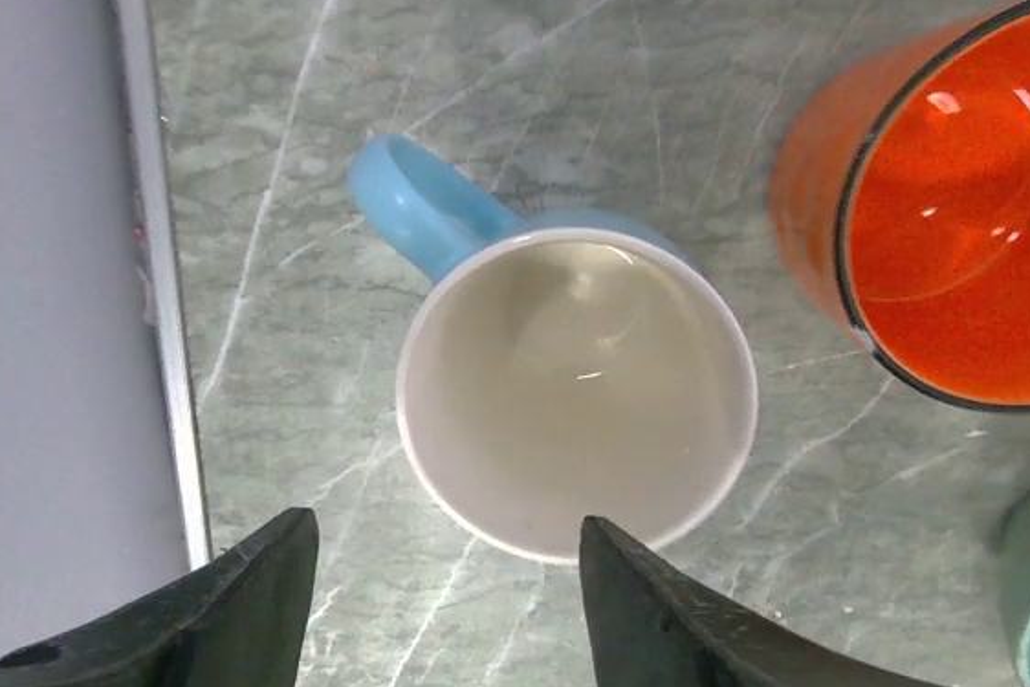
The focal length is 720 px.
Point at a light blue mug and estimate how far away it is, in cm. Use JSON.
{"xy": [578, 372], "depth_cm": 26.8}
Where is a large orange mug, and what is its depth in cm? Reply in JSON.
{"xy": [904, 198], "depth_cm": 22.5}
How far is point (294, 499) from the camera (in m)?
0.31
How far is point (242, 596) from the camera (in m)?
0.10
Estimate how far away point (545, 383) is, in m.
0.27
